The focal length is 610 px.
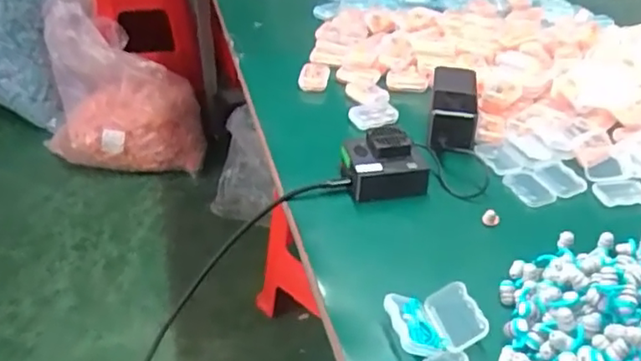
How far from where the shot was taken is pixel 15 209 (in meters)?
1.969

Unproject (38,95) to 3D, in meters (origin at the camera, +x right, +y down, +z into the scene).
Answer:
(-1.013, -0.308, 2.325)

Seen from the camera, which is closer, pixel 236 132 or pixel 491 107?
pixel 491 107

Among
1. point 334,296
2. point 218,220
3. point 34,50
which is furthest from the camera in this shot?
point 34,50

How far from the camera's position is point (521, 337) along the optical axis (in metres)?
0.445

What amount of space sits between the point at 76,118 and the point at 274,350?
107.2 cm

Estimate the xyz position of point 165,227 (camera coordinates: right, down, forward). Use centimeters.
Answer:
(-44.4, 13.5, 182.7)

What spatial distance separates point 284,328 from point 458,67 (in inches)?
32.14

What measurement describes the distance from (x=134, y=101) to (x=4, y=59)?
0.565 metres

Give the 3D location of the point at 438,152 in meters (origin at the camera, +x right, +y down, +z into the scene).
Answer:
(0.132, -0.031, 0.675)

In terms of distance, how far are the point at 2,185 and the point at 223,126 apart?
749 mm

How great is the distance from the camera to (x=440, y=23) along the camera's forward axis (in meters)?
0.931

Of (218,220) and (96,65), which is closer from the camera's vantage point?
(218,220)

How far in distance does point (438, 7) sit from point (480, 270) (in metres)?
0.667

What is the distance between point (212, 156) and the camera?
7.062 ft

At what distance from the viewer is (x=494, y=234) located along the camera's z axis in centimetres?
57.7

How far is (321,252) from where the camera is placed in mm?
559

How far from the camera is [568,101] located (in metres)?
0.740

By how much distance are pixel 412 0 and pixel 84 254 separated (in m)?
1.126

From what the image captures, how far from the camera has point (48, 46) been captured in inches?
83.65

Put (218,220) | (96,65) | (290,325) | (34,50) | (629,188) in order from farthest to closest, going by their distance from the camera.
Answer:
(34,50), (96,65), (218,220), (290,325), (629,188)

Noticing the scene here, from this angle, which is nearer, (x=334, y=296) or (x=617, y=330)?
(x=617, y=330)

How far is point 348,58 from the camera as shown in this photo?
0.863m
